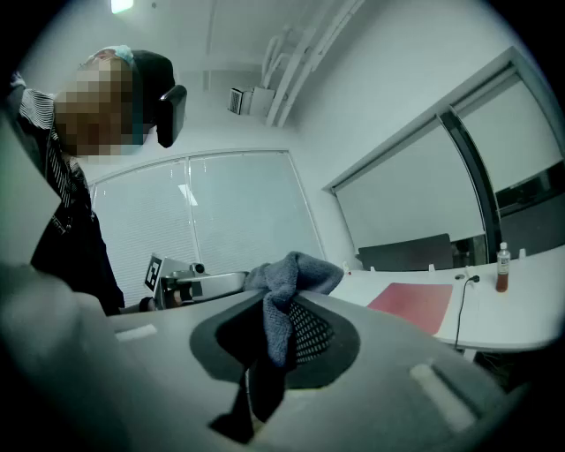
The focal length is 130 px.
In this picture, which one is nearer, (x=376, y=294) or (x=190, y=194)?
(x=376, y=294)

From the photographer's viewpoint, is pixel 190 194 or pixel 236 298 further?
pixel 190 194

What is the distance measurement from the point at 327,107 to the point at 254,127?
29.97 inches

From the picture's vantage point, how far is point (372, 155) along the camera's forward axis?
2.756 feet

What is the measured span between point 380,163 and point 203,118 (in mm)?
1721

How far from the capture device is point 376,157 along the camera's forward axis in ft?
2.816

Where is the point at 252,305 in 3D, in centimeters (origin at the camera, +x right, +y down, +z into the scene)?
(-2.0, 5.3, 7.7)

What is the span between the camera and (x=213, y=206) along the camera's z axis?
97.0cm

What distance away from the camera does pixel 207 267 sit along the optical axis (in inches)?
34.29

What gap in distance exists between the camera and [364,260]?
3.328 ft

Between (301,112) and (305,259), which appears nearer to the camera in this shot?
(305,259)

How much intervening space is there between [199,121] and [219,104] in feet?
1.213

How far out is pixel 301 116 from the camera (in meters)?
1.298

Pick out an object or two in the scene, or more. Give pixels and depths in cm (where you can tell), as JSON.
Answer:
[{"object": "black cable", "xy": [459, 310]}, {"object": "small bottle", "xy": [502, 267]}, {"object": "blue cloth", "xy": [287, 283], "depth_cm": 9.7}]

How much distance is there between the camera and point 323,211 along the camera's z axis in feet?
4.244

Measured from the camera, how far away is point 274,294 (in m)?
0.093

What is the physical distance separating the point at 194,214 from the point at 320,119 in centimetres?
139.9

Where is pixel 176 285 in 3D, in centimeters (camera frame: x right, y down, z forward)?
(-15.7, 9.2, 15.5)
